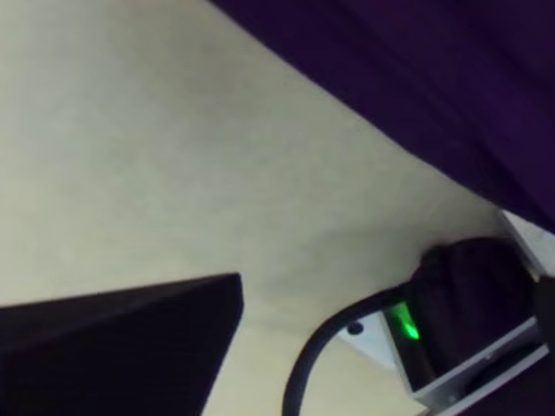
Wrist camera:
Quick one: depth of pixel (123, 131)? Round it. Use a full sentence. -> The range from the camera to pixel (123, 131) is 0.16 m.
how far is it pixel (393, 226) to pixel (323, 400)
Round it. Use a full sentence. -> distance from pixel (393, 226) to pixel (323, 400) is roughly 0.12 m
Work out which of pixel (393, 226) and pixel (323, 400) is closer to the camera. Use a full sentence. -> In the depth comparison of pixel (393, 226) and pixel (323, 400), the closer one is pixel (393, 226).
Report the depth value at pixel (334, 319). Round it. Use a full sentence. -> The range from the camera to pixel (334, 319) is 0.22 m.
